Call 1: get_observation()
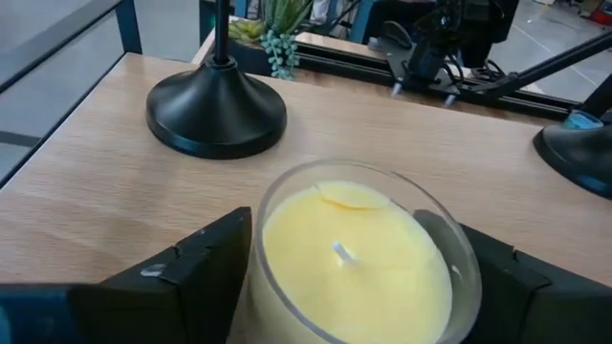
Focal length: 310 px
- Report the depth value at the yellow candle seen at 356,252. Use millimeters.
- Roughly 78 millimetres.
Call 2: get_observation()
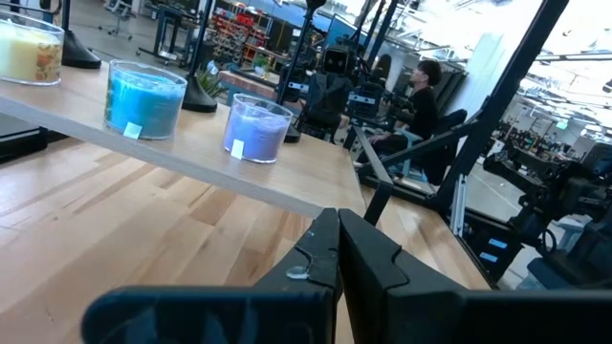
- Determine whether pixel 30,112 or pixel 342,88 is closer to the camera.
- Pixel 30,112 is closer to the camera.
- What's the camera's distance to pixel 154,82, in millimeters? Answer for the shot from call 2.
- Roughly 217 millimetres.
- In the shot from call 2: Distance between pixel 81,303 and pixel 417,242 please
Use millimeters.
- They're about 443 millimetres apart.
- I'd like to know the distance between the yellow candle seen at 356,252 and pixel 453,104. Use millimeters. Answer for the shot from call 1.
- Somewhere around 584 millimetres.
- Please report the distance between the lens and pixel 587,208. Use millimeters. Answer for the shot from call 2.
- Roughly 710 millimetres from the viewpoint.
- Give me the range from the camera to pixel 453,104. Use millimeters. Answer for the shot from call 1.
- 578 millimetres from the camera.
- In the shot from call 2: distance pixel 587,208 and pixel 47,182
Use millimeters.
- Approximately 1021 millimetres.
